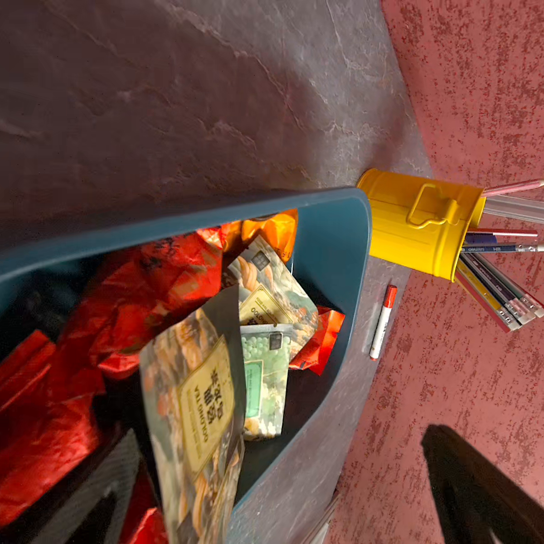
Figure out whether the yellow pencil cup seen at (425, 212) lies left or right of the hand. Use a full sentence. Answer: From the hand's current position, the yellow pencil cup seen at (425, 212) is to the right.
For alignment with the yellow pencil cup seen at (425, 212), how much vertical motion in the tool frame does the gripper need? A rough figure will do. Use a full sentence. Answer: Measured in the wrist cam image, the yellow pencil cup seen at (425, 212)'s vertical distance from the end effector's aim line is 5 millimeters up.
Given the gripper's current pointing direction, how far ahead of the fingertips is the yellow pencil cup seen at (425, 212)? A rough figure will do. Use a full sentence. Answer: Looking down the gripper's axis, the fingertips are behind the yellow pencil cup seen at (425, 212) by 212 millimeters.
